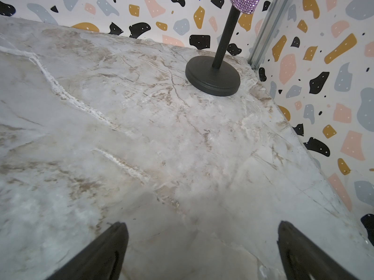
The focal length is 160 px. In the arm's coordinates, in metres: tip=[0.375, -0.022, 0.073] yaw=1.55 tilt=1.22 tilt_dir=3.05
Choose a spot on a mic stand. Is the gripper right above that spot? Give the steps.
Mic stand: pixel (213, 76)
Going straight down, the gripper lands at: (188, 251)
Offset right in the image ≈ 0.024 m
Offset up in the image ≈ 0.257 m
Image right, in the arm's axes = (cos(yaw), sin(yaw)) = (cos(1.55), sin(1.55)) = (0.021, 1.000)
Image up, in the arm's axes = (-sin(yaw), cos(yaw)) = (-1.000, 0.021)
Move = offset right × image right + offset up × image up = 0.024 × (0.021, 1.000) + 0.257 × (-1.000, 0.021) = (-0.256, 0.029) m
Goal = tip + move = (0.375, -0.022) + (-0.256, 0.029) = (0.119, 0.007) m
Length of the move = √((-0.256)² + 0.029²) = 0.258 m
Lined up (within 0.02 m)? 0.258 ≥ 0.02, so no
